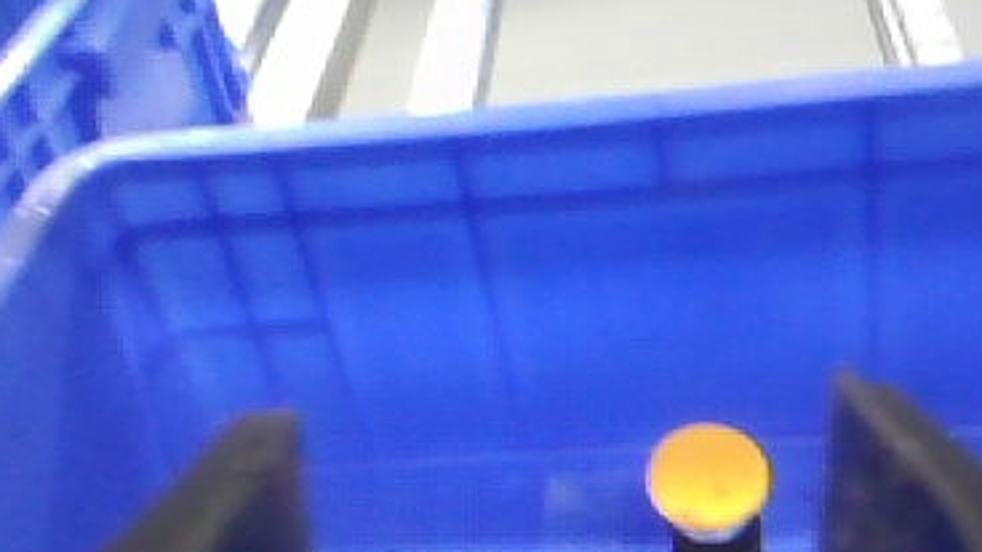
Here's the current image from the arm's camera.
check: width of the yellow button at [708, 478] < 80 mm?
yes
